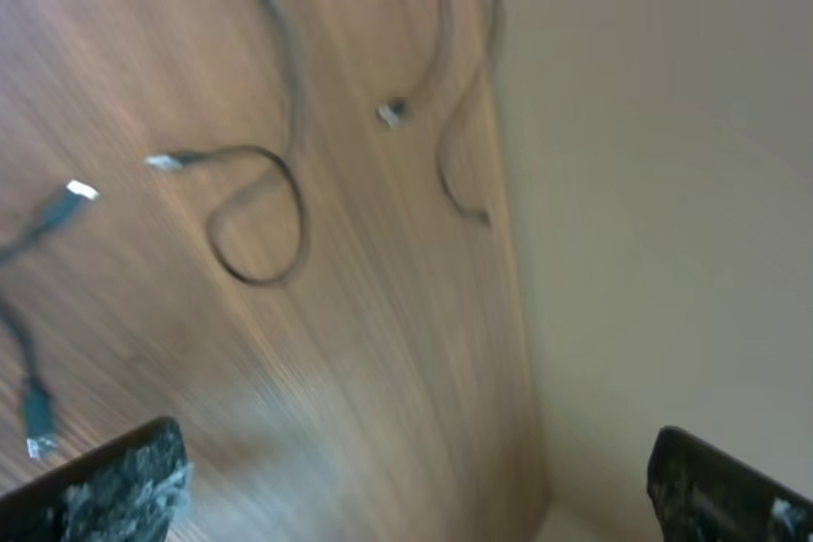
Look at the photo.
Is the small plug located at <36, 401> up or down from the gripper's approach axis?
down

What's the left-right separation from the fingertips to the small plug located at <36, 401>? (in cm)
24.0 to the left

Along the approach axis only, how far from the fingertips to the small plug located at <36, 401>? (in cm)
16.3

